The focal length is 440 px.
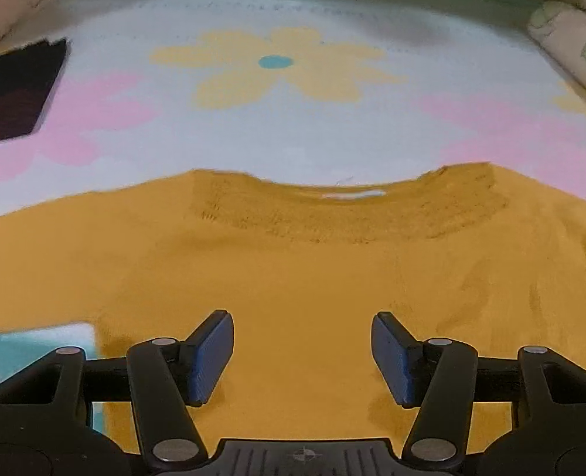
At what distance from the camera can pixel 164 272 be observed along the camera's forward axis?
1.024 feet

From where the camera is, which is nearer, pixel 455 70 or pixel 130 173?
pixel 130 173

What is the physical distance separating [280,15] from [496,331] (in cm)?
61.1

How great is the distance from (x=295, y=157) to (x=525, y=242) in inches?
9.18

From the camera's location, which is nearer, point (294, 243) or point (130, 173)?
point (294, 243)

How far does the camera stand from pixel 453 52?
2.085 ft

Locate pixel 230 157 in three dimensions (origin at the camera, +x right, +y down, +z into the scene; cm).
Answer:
(-6.2, -7.8, 41.7)

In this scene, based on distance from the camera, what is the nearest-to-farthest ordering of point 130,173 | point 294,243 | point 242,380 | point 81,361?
point 81,361 < point 242,380 < point 294,243 < point 130,173

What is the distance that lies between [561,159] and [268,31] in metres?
0.464

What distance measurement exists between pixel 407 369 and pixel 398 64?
570mm

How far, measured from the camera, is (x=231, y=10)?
2.212 feet

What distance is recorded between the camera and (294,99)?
497 millimetres

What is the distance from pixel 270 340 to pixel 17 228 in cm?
24.3

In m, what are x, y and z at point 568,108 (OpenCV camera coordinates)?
(0.423, -0.196, 0.553)

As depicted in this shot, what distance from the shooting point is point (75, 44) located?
1.890 ft

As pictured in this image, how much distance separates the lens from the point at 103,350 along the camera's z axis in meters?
0.264

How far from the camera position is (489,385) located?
9.2cm

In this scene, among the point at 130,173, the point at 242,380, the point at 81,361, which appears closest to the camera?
the point at 81,361

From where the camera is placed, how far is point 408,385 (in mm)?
104

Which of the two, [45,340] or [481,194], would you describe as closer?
[45,340]

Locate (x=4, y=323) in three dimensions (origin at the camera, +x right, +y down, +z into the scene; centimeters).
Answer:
(-21.3, 6.5, 26.7)

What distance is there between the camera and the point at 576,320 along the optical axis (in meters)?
0.296

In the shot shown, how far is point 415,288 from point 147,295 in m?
0.195
